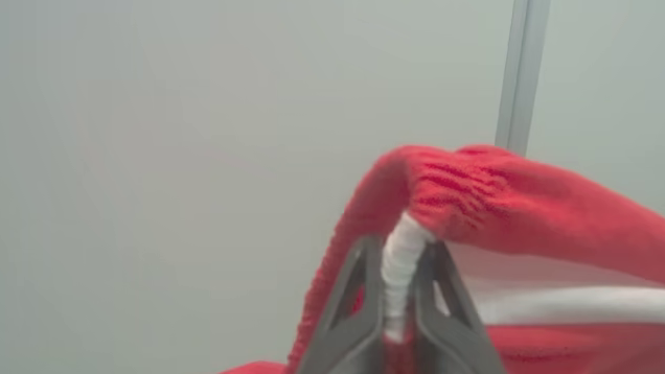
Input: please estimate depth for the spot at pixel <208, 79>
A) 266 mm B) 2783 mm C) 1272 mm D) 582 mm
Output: D)
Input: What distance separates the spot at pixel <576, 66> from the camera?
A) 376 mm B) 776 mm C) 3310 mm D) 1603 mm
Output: B)
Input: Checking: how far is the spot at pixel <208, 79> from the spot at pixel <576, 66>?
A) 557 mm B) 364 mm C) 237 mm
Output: A)
